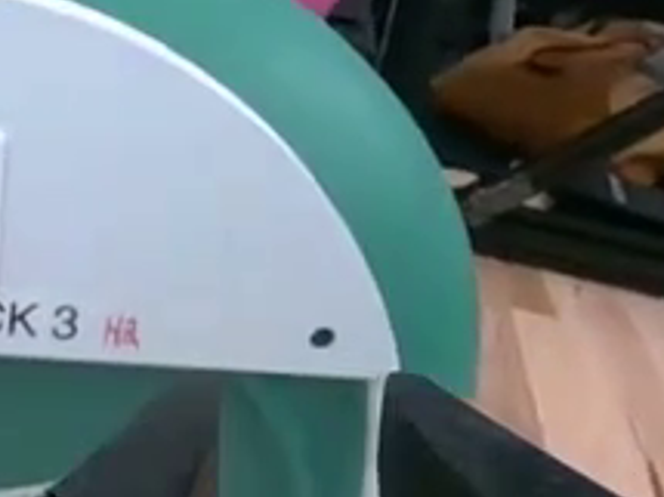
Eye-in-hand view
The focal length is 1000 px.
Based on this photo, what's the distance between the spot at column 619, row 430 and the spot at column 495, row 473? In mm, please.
496 mm
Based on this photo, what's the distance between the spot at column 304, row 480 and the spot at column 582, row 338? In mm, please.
491 mm
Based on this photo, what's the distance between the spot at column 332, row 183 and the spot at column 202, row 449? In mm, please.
84 mm
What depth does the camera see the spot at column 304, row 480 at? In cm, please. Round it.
18 cm
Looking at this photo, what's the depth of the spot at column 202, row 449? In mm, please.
85 mm
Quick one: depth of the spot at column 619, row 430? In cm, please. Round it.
55 cm
